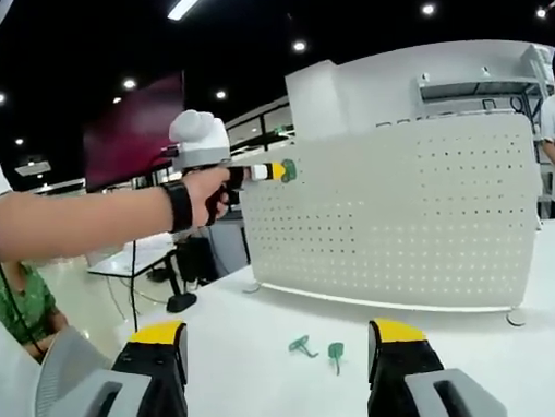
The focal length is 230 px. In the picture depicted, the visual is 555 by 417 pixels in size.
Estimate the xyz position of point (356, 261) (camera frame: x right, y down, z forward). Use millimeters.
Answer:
(168, 112, 463)

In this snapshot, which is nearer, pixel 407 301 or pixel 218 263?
pixel 407 301

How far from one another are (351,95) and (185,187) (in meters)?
3.017

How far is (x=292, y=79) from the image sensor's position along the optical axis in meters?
2.857

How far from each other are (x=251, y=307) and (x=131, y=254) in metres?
0.598

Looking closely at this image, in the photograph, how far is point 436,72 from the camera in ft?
6.236

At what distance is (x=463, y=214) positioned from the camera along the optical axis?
0.309 metres

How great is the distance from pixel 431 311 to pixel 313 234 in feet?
1.049

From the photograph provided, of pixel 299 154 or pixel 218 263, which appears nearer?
pixel 299 154

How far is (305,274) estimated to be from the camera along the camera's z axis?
0.555 metres

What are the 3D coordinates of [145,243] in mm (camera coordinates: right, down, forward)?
(-562, 147, 860)

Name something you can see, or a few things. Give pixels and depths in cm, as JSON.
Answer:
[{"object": "desk", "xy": [448, 323], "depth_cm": 30.5}]

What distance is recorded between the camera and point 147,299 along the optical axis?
2301 millimetres

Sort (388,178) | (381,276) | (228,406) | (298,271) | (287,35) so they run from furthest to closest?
1. (287,35)
2. (298,271)
3. (381,276)
4. (388,178)
5. (228,406)

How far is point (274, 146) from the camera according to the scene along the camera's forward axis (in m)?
4.059

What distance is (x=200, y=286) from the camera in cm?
248.6

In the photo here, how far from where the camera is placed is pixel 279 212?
1.867 feet

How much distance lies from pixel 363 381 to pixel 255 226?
1.542 feet
